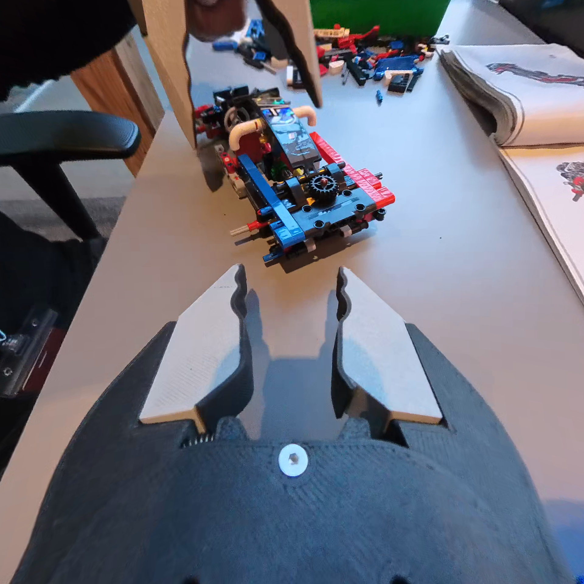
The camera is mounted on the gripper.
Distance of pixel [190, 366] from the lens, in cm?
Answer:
7.4 cm
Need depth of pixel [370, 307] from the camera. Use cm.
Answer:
10.1 cm
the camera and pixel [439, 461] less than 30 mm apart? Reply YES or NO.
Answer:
NO
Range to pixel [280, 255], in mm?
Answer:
190 mm
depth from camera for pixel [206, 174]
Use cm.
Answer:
26.1 cm
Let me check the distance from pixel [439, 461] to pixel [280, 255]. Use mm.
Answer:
157 mm
